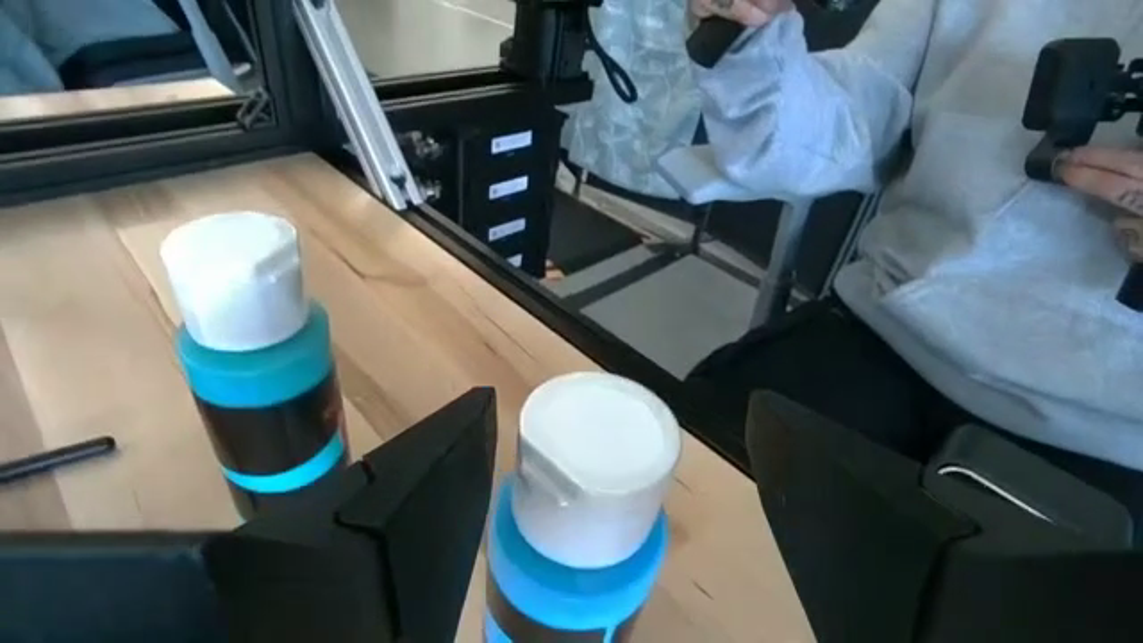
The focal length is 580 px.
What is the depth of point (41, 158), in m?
0.314
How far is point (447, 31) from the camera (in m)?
3.424
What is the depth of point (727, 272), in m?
2.047
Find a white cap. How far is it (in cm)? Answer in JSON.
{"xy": [233, 252], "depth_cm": 12.3}
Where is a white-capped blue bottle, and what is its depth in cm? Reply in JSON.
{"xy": [252, 340], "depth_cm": 12.8}
